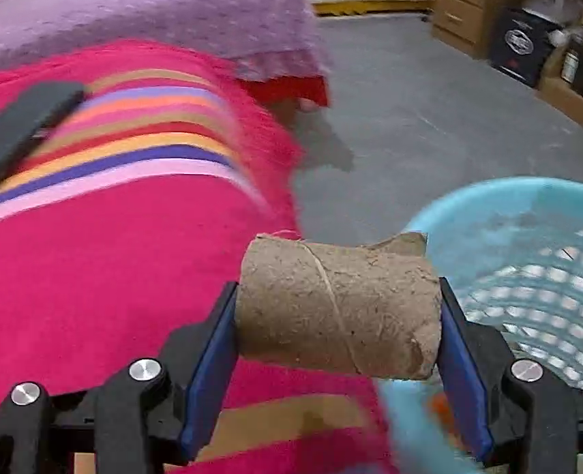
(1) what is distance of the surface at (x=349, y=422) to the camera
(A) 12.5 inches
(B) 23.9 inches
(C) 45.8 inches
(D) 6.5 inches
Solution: (D)
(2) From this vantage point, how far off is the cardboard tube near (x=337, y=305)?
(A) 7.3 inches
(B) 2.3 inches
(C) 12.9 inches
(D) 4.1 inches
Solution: (D)
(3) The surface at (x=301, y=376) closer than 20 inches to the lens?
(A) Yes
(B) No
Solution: (A)
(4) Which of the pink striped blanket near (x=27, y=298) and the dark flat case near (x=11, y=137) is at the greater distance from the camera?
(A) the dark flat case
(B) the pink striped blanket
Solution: (A)
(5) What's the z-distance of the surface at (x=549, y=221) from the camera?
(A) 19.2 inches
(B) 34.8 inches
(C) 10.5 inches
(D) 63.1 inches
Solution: (C)
